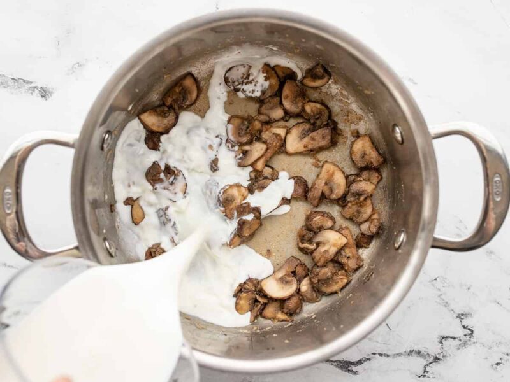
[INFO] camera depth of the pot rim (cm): 57.2
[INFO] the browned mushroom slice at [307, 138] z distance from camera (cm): 65.3
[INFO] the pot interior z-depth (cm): 66.1
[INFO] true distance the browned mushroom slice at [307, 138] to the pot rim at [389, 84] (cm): 9.9
